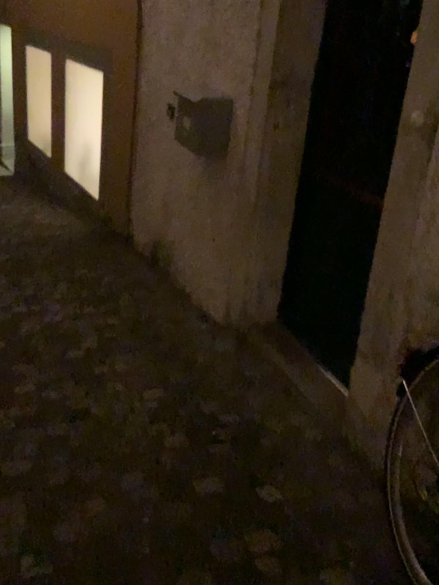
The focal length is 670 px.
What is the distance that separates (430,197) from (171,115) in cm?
185

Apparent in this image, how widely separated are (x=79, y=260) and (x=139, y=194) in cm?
67

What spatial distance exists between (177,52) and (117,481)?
108 inches

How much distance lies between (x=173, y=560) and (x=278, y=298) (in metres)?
1.77

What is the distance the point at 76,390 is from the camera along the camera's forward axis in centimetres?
279

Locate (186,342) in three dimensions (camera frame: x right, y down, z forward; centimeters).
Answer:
(-16, 25, 337)

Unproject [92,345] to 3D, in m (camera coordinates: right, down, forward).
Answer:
(-0.61, 0.26, 3.24)

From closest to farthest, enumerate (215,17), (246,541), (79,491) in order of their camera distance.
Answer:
(246,541) < (79,491) < (215,17)

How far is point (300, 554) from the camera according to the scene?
1911 mm

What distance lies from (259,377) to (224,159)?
109 centimetres

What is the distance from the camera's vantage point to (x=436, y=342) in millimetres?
1922

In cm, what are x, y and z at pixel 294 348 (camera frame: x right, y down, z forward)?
(35, 26, 321)

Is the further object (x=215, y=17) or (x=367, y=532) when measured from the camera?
(x=215, y=17)

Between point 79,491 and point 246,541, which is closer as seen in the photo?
point 246,541

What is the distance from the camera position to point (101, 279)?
169 inches

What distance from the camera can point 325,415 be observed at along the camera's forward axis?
8.79ft

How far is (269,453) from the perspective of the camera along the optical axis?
2411mm

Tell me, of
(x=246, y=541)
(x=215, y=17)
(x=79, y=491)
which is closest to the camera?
(x=246, y=541)

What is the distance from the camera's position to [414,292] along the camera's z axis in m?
2.03

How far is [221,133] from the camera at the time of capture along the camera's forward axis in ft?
10.5

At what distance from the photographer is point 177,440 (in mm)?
2453

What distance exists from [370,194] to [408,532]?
123 centimetres
